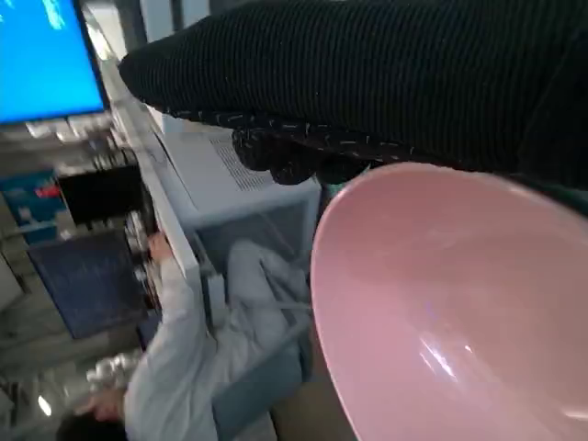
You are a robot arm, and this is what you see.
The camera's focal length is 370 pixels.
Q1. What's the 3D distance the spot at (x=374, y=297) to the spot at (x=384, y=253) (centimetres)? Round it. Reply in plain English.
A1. Straight-line distance, the spot at (x=374, y=297) to the spot at (x=384, y=253): 3 centimetres.

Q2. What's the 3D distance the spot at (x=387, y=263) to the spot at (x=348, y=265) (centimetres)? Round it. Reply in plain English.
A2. Straight-line distance, the spot at (x=387, y=263) to the spot at (x=348, y=265): 2 centimetres.

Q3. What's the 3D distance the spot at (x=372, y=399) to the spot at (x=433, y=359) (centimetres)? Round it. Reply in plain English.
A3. Straight-line distance, the spot at (x=372, y=399) to the spot at (x=433, y=359): 4 centimetres.

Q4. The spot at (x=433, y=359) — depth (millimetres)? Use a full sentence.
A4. The spot at (x=433, y=359) appears at a camera distance of 182 millimetres.

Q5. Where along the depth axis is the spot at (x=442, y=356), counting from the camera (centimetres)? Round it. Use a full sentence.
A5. The spot at (x=442, y=356) sits 18 centimetres from the camera.

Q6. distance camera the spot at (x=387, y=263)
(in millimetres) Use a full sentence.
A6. In this image, the depth of the spot at (x=387, y=263) is roughly 171 millimetres.

